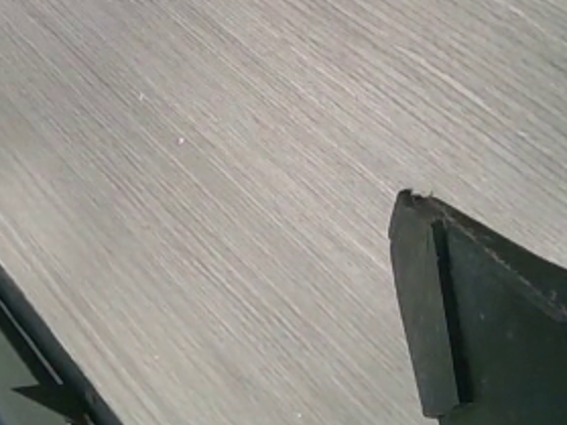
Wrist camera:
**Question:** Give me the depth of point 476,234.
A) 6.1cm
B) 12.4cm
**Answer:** B)

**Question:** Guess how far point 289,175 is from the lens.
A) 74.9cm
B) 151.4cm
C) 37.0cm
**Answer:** C)

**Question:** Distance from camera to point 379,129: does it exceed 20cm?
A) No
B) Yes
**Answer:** B)

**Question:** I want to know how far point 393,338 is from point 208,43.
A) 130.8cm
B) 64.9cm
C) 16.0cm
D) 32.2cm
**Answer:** C)

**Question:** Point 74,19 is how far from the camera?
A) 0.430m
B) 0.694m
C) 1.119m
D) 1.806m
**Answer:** A)

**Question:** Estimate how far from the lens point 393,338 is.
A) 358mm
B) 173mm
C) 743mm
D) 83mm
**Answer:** A)

